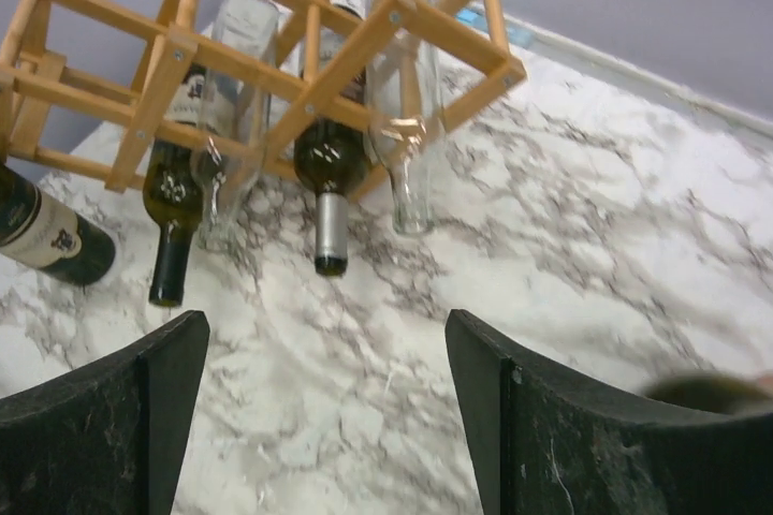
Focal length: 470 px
Question: Of the wine bottle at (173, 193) and the white label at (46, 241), which one is farther from the gripper's fingertips?
Answer: the white label

Question: Using the wine bottle as the anchor, say whether the wine rack at (30, 83) is right or left of it in the image.
Answer: left

